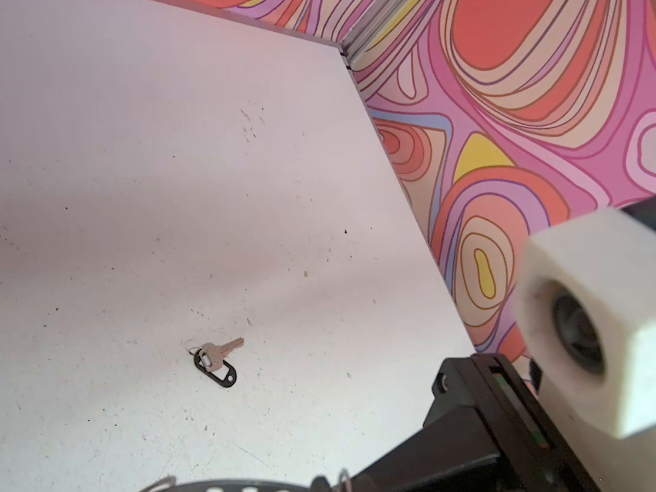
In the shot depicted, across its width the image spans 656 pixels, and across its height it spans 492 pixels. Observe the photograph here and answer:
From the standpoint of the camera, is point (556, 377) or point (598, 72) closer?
point (556, 377)

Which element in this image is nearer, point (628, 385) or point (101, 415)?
point (628, 385)

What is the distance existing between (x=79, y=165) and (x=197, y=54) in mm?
244

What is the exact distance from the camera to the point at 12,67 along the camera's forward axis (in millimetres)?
399

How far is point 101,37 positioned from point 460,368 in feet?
1.711

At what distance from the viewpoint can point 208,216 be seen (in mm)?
468

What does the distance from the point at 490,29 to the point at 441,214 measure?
12.16 inches

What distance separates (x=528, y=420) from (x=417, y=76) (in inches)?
30.29

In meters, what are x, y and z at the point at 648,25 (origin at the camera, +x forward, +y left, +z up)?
(0.550, -0.444, 0.283)

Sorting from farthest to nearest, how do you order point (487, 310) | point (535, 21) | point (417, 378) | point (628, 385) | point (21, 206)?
point (487, 310)
point (535, 21)
point (417, 378)
point (21, 206)
point (628, 385)

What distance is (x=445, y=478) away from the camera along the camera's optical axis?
0.110m

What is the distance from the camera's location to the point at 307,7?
0.735 meters

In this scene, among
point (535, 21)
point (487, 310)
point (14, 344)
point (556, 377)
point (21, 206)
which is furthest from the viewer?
point (487, 310)

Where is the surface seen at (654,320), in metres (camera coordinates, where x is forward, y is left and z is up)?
(0.060, -0.052, -0.011)

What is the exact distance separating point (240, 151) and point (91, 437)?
0.353 m

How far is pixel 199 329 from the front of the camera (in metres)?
0.406

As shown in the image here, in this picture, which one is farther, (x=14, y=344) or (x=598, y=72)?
(x=598, y=72)

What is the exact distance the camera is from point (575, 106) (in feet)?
2.038

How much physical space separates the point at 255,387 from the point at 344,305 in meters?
0.177

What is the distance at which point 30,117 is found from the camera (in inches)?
15.35

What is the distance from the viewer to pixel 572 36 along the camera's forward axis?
2.007 ft

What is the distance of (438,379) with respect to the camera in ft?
0.503

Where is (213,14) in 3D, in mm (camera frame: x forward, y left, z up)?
(625, 170, 320)
